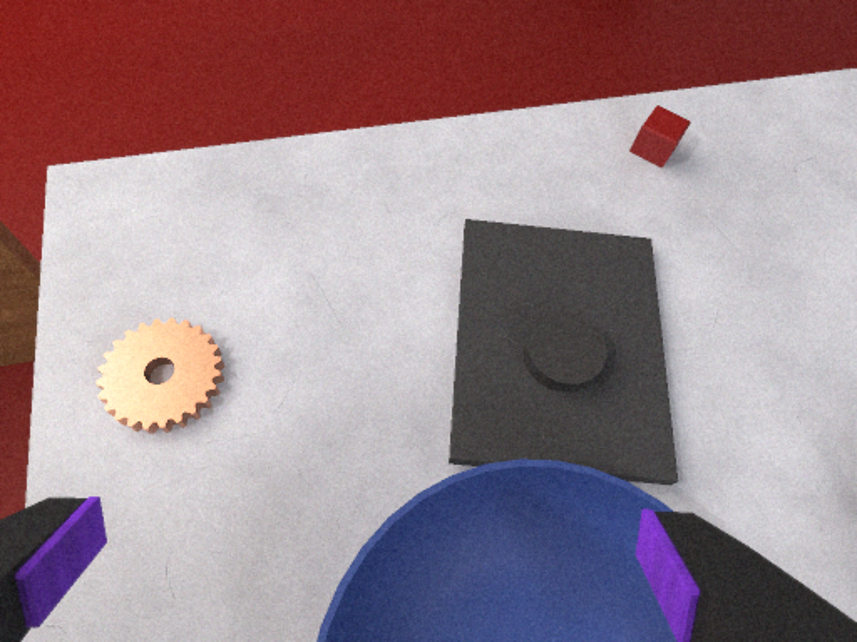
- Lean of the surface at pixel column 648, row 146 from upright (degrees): 0
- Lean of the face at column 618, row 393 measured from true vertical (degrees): 90
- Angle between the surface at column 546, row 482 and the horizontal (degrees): 60
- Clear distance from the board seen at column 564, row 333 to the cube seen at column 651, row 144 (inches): 2.5
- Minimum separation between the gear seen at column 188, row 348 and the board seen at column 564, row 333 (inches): 4.5
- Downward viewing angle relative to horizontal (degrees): 62
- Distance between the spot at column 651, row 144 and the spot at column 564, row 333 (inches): 6.0
